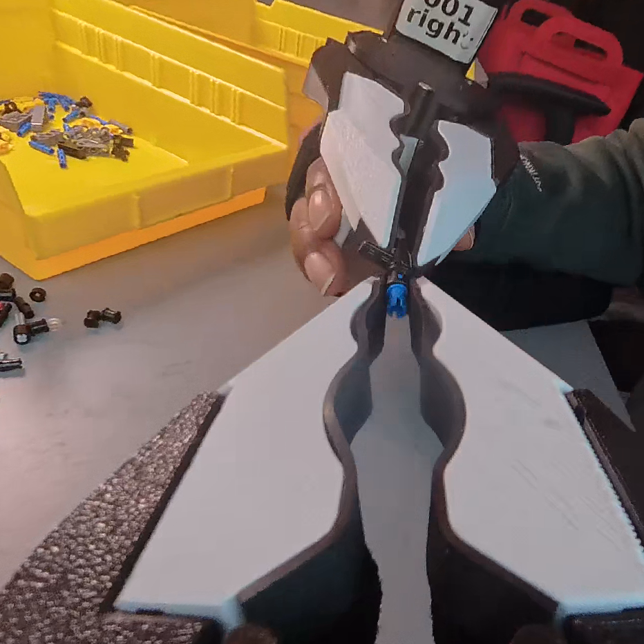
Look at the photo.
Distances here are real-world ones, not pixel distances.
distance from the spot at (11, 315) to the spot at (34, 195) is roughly 13 cm
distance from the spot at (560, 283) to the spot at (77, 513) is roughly 38 cm
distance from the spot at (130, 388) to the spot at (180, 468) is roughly 22 cm
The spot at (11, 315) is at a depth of 33 cm.
